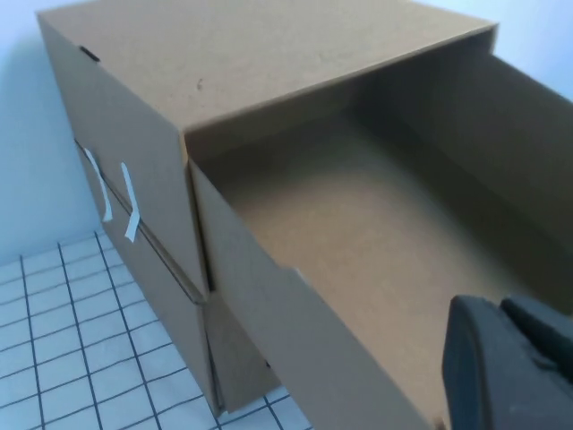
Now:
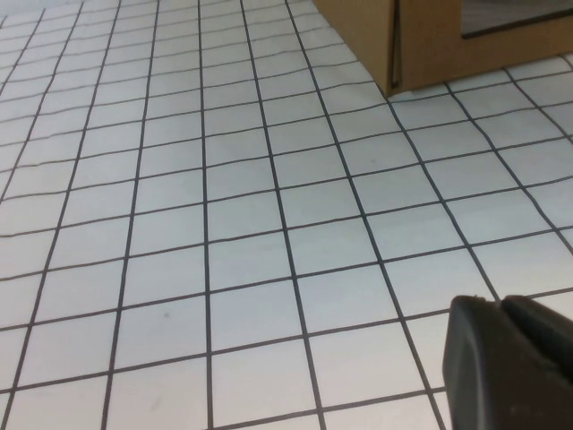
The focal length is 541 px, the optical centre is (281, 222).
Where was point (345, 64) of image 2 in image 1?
[176, 374]
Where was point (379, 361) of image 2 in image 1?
out of view
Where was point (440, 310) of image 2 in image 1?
out of view
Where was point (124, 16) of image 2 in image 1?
out of view
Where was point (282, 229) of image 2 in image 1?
out of view
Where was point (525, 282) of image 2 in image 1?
out of view
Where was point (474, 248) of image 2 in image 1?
out of view
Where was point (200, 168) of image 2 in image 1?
out of view
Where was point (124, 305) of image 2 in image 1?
out of view
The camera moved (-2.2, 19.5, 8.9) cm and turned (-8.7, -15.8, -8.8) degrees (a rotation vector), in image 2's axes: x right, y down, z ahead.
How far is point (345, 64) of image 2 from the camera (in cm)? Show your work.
Same point in image 1: (176, 374)
Lens distortion: small
With the camera's turn undone = (176, 374) rotated by (8.7, 15.8, 8.8) degrees = (312, 281)
Shift in y = 281 - 64 = 217 px
Pixels from centre = 281 - 222 = 59 px
Depth = (focal length × move down - pixels from centre × move ahead) / shift = (541 × 19.5 - 59 × 8.9) / 217 = (10549.5 - 525.1) / 217 = 10024.4 / 217 = 46.2 cm
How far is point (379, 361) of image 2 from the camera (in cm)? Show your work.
Same point in image 1: out of view, so can't triangulate
Depth ≈ 25.0 cm
